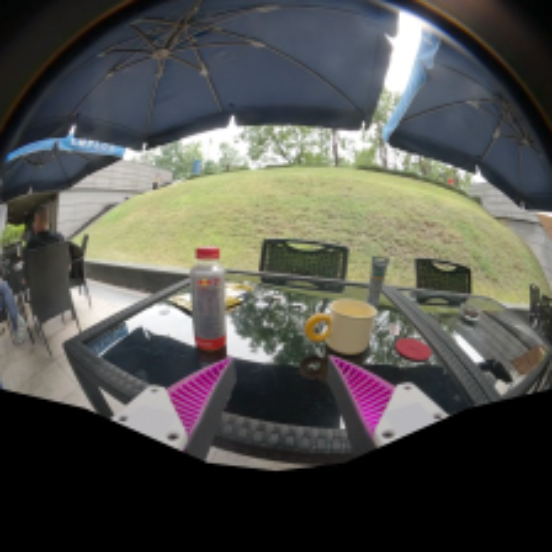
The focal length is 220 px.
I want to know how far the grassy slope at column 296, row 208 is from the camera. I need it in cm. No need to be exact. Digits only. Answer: 395
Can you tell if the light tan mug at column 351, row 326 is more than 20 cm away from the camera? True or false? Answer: True.
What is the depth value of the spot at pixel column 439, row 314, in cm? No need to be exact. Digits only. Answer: 56
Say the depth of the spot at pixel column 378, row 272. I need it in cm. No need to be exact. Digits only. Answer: 53
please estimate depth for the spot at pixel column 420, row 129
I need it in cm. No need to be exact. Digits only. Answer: 128
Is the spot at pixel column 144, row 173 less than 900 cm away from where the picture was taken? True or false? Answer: True.
